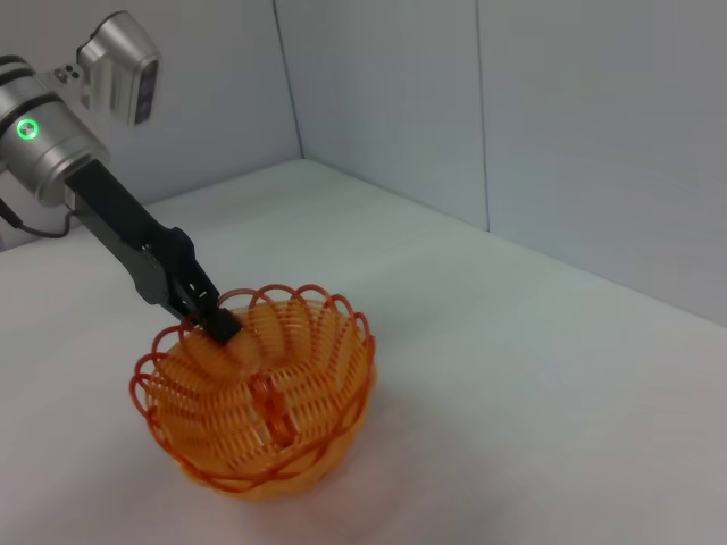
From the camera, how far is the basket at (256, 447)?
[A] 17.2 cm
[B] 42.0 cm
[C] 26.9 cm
B
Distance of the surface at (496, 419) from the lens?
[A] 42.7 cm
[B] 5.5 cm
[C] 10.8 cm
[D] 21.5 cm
A
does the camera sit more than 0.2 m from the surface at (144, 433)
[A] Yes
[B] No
A
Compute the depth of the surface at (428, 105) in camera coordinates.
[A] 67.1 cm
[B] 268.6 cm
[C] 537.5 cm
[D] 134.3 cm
A
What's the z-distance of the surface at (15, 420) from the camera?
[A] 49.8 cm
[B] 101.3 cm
A
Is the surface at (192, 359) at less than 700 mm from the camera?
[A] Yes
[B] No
A
